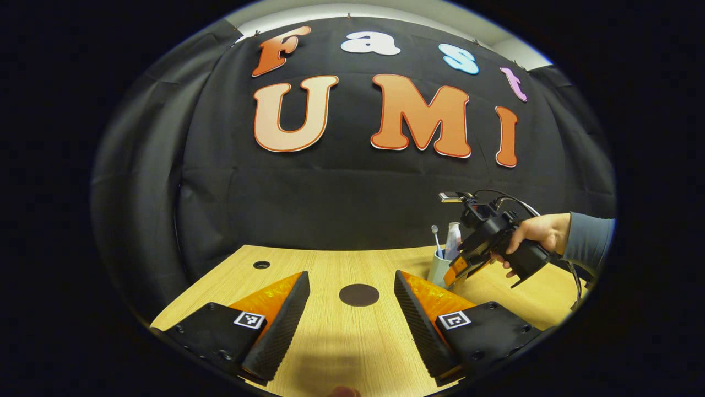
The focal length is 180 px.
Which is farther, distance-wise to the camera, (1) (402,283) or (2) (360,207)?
(2) (360,207)

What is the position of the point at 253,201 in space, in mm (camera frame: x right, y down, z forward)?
(-359, -10, 568)

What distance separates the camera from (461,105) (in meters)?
0.485

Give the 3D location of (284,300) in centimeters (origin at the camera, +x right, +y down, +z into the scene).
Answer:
(-4.4, 7.1, 9.2)

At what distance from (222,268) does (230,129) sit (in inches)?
22.10

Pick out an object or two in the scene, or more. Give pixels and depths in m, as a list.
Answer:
- light wooden bench [330,264]: 0.533 m

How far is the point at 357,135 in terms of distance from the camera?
52.9 centimetres

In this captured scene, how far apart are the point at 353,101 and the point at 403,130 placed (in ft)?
0.667

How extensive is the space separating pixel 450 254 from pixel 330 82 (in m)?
0.706

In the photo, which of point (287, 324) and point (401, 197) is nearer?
point (287, 324)

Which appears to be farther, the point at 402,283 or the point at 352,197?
the point at 352,197

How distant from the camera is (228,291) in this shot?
32.2 centimetres

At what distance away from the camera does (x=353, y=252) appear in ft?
2.034

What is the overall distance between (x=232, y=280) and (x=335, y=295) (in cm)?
30.1

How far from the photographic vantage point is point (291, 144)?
1.724 ft

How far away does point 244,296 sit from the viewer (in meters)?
0.321

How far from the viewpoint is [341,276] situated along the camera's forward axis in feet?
1.540

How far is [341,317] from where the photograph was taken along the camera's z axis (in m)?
0.302
